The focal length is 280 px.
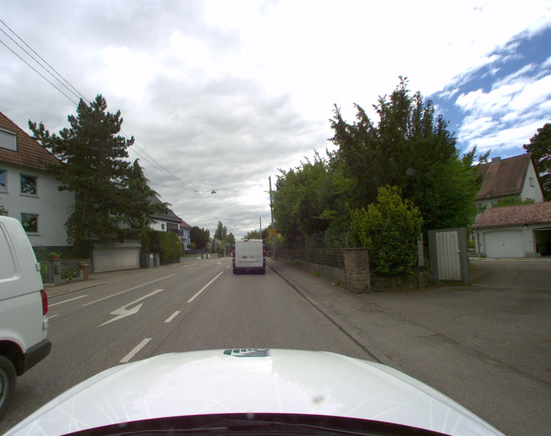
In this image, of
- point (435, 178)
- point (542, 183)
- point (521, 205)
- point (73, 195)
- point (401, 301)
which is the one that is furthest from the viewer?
point (542, 183)

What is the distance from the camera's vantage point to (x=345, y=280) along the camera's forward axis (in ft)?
29.6

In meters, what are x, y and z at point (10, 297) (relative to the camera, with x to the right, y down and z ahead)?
(-2.53, 0.74, 2.36)

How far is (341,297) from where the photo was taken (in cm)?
794

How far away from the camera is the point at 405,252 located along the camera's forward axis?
8.55 meters

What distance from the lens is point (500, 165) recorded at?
41622 mm

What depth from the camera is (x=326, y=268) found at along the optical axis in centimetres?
1118

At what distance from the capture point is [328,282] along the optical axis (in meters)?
10.3

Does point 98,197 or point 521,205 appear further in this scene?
point 521,205

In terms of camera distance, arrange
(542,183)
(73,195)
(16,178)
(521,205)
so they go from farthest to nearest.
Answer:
(542,183), (521,205), (73,195), (16,178)

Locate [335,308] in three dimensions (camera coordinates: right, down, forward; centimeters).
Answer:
(135, 206, 655)

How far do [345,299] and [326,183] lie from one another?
8050 mm

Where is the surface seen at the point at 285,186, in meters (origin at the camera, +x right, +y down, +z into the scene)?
(0.64, -2.17, 20.69)

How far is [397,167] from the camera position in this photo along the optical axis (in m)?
9.81

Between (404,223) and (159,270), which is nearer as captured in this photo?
(404,223)

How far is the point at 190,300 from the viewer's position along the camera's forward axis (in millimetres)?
7581

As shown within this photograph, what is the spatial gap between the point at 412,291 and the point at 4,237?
890 cm

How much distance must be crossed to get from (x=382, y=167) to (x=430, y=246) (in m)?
3.03

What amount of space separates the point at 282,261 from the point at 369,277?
16.0 metres

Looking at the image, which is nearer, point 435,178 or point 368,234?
point 368,234

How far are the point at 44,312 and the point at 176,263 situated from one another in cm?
3226

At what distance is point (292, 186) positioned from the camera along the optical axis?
17.5 metres

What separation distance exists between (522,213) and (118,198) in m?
32.6
